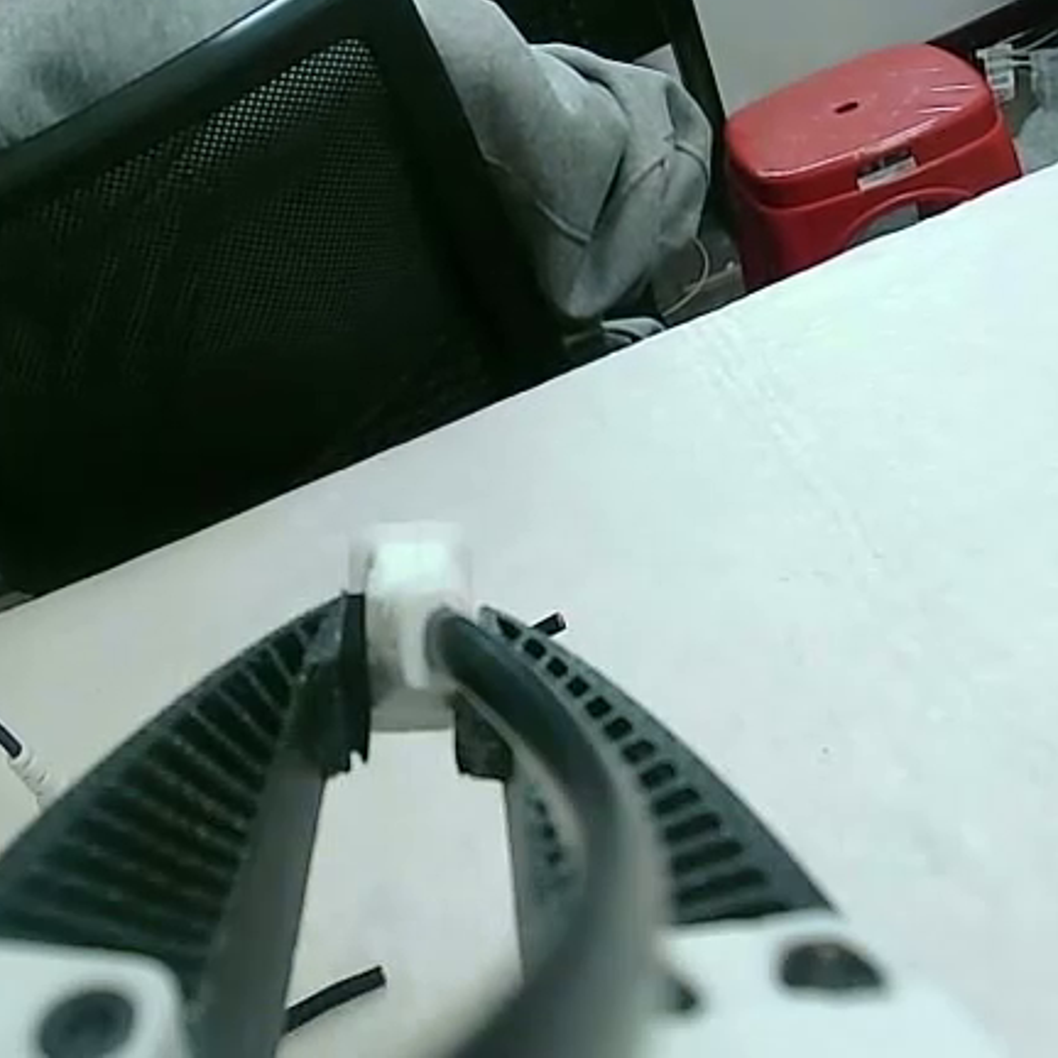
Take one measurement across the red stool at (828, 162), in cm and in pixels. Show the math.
Real size ≈ 22.8 cm
Edge pixels: (731, 204), (992, 93)
Size in pixels = √((992 - 731)² + (204 - 93)²) = 284 px
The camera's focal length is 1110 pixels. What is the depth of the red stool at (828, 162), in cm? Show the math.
Depth = focal length · real size / size in pixels = 1110 · 22.8 / 284 = 89.1 cm
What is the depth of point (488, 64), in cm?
54.5
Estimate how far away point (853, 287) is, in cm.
44.1
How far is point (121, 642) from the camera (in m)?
0.476
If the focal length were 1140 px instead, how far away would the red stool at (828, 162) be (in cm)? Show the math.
Depth = focal length · real size / size in pixels = 1140 · 22.8 / 284 = 91.5 cm
